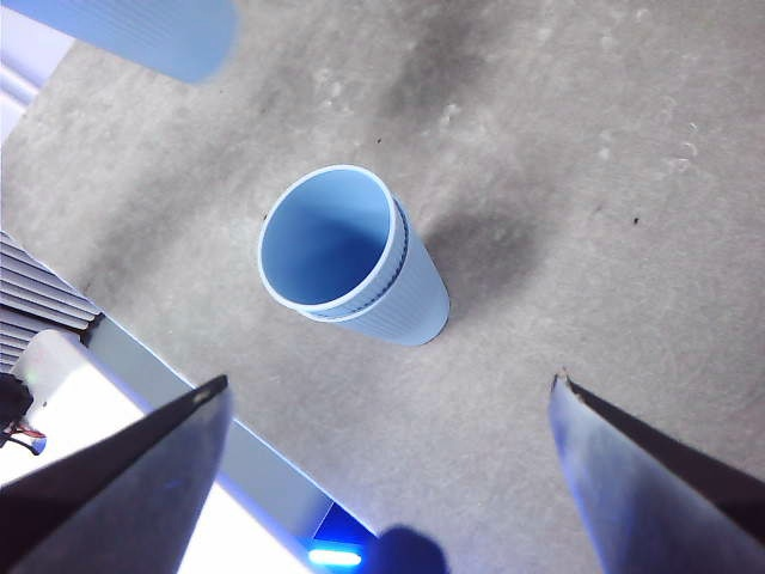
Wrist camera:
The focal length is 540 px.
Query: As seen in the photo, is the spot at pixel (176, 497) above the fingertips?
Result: No.
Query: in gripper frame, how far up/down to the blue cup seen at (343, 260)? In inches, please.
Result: It's 1.5 inches down in the gripper's frame.
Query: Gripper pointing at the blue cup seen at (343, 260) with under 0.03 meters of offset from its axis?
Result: no
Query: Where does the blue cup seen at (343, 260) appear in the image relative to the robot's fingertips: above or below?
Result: The blue cup seen at (343, 260) appears above the robot's fingertips in the image.
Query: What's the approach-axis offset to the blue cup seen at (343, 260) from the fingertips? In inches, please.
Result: Looks like 8.6 inches.
